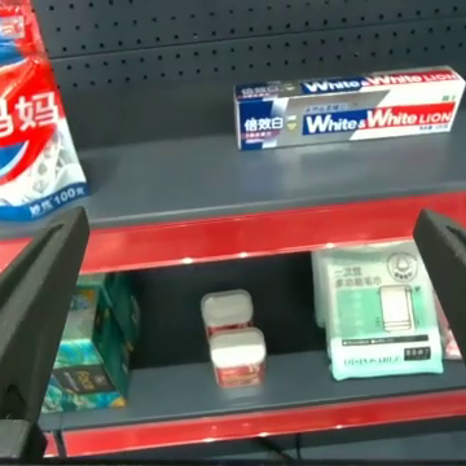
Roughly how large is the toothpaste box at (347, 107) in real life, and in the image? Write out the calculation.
Real size: about 22.2 cm
Opposite edges: (235, 118), (461, 96)
Size in pixels = sqrt((461 - 235)^2 + (118 - 96)^2) = 227 px
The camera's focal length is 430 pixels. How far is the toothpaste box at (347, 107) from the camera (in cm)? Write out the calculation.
Distance from the camera = focal length * real size / size in pixels = 430 * 22.2 / 227 = 42.1 cm
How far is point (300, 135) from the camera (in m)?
0.44
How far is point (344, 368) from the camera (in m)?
0.67
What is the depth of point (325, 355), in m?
0.71
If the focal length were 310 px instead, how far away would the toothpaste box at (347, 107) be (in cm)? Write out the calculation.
Distance from the camera = focal length * real size / size in pixels = 310 * 22.2 / 227 = 30.3 cm
